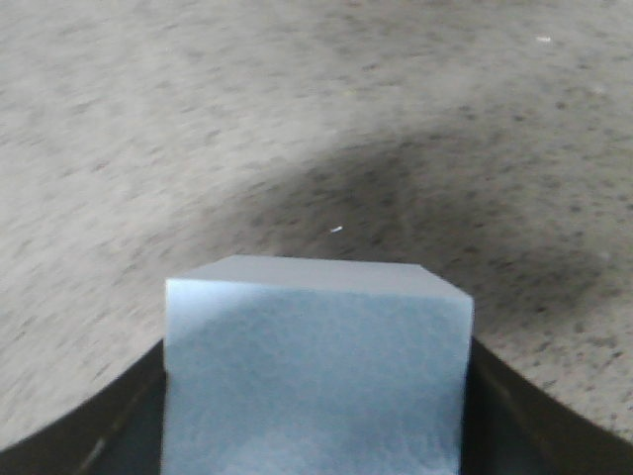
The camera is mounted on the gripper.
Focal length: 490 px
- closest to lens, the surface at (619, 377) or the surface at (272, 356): the surface at (272, 356)
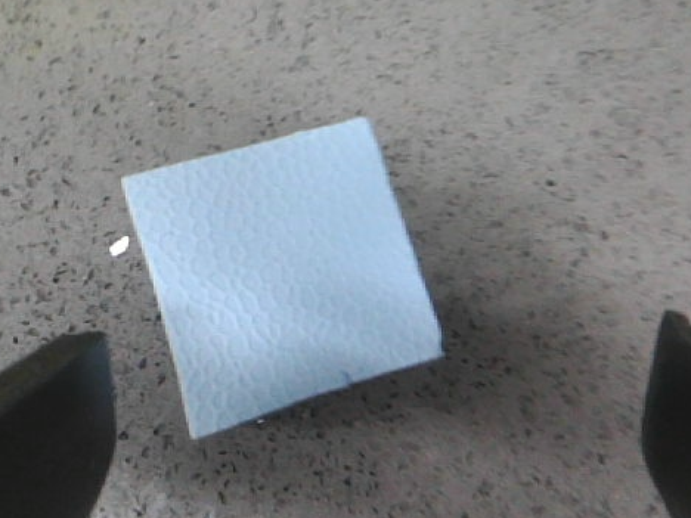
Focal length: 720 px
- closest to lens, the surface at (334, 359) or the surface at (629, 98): the surface at (334, 359)
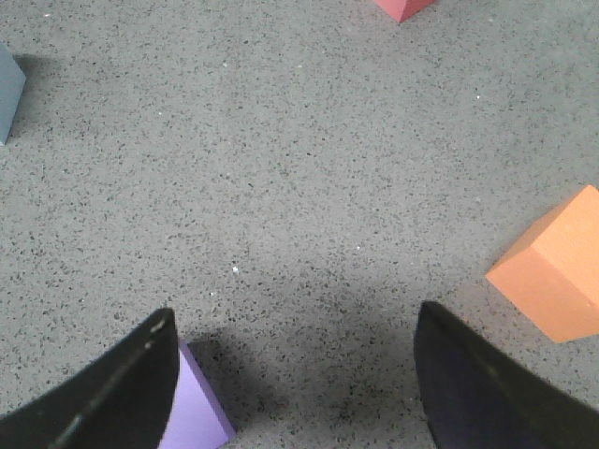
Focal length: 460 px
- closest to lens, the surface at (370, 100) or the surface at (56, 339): the surface at (56, 339)
